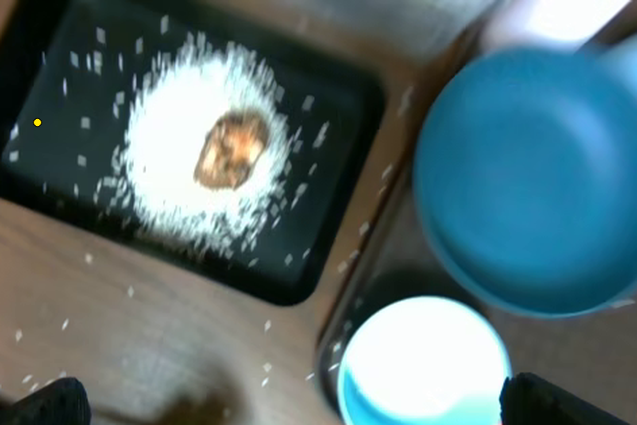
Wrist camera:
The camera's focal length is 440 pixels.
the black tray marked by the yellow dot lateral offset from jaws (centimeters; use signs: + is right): -20.1
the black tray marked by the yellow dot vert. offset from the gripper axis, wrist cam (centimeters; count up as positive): 0.9
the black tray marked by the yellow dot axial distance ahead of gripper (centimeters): 27.3
